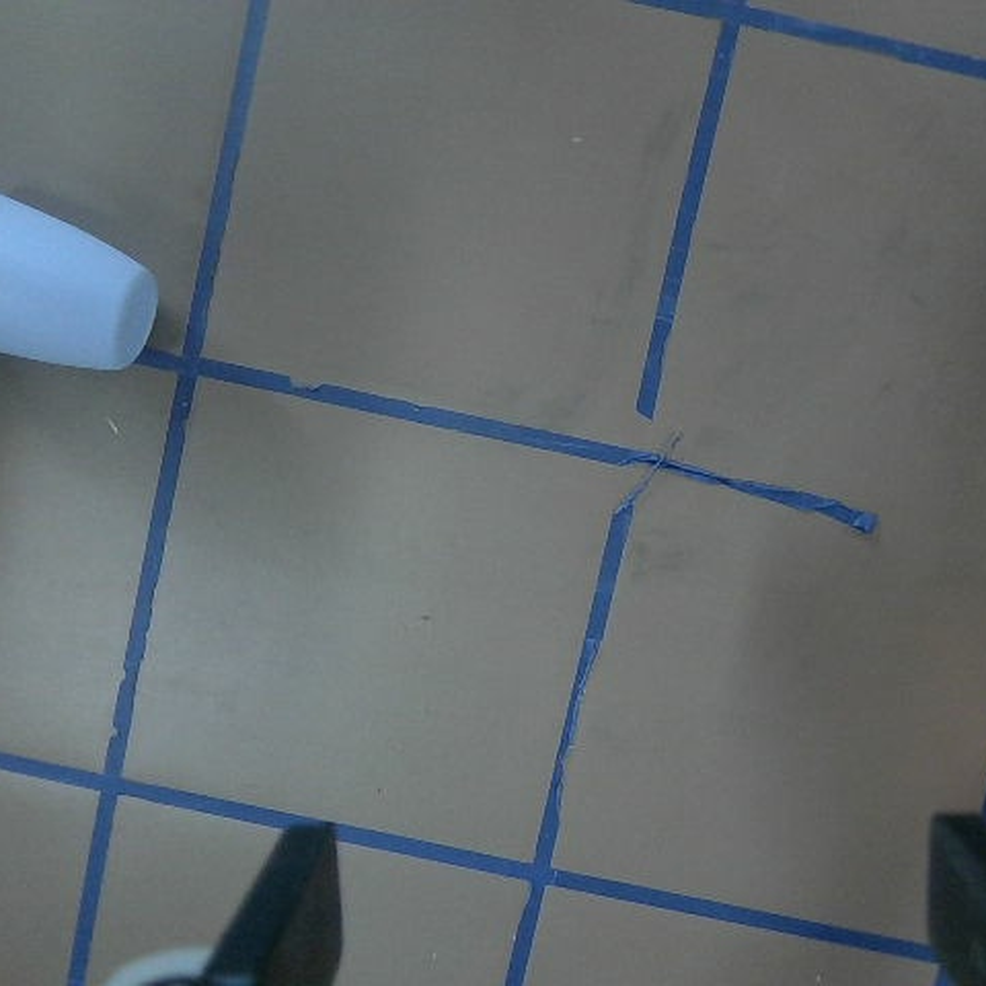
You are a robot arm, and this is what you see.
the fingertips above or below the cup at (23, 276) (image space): below
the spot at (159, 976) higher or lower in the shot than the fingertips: lower
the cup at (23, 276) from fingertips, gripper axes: left 26.1 centimetres, up 13.0 centimetres, forward 29.2 centimetres
